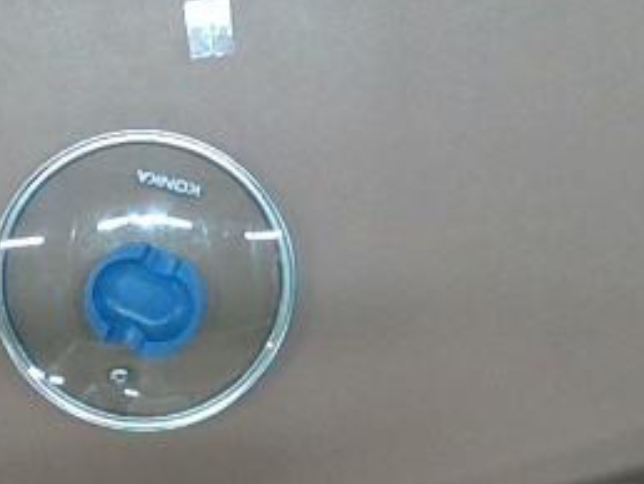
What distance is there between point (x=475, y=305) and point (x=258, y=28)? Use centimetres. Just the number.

20

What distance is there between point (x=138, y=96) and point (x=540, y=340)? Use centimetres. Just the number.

27

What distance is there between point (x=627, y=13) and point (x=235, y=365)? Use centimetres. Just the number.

29

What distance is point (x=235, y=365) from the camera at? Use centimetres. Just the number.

56

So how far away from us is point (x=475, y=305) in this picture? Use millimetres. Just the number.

581

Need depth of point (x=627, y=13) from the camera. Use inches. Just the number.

23

